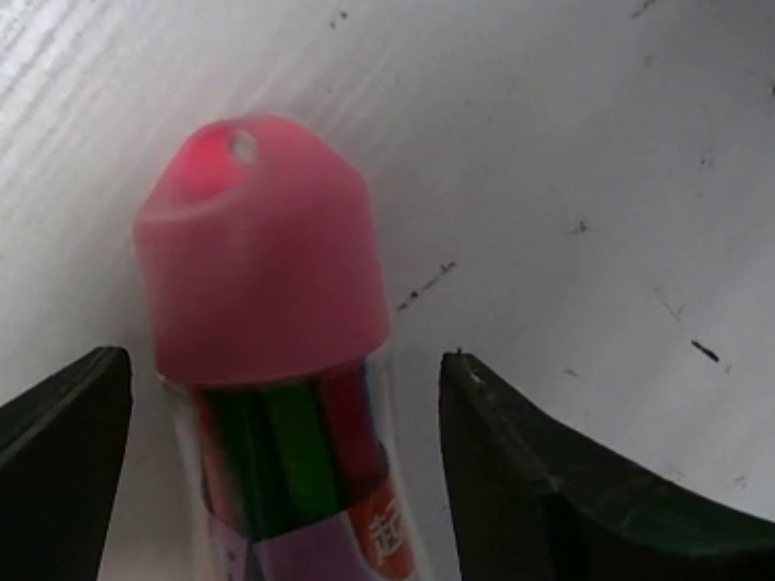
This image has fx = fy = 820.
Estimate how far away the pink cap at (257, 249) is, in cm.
13.7
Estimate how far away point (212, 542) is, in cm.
14.6
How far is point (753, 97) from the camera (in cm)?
18.4
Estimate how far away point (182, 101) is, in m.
0.16
